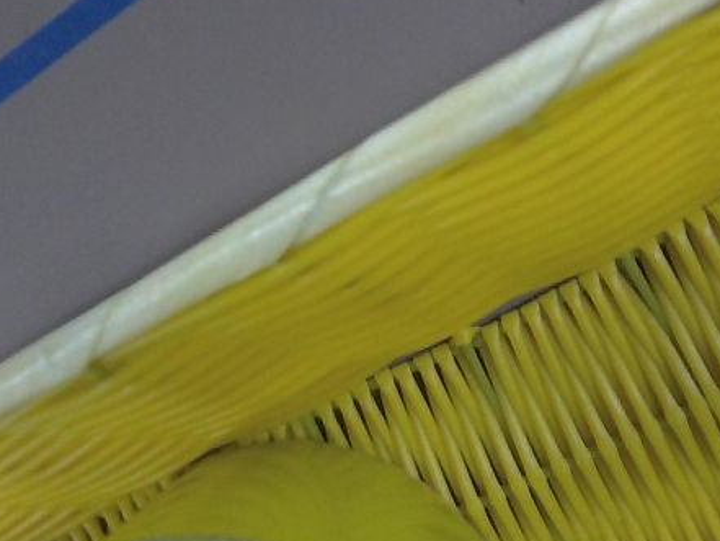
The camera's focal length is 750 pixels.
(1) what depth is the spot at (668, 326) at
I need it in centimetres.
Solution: 16.4 cm
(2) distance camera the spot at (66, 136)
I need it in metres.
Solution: 0.204 m
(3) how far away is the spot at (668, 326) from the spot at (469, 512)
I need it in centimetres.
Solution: 6.2 cm
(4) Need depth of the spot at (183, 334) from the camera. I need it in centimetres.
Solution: 13.4 cm
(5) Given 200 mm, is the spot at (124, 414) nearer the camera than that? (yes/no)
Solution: Yes
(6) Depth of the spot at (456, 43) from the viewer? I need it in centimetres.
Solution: 17.3 cm
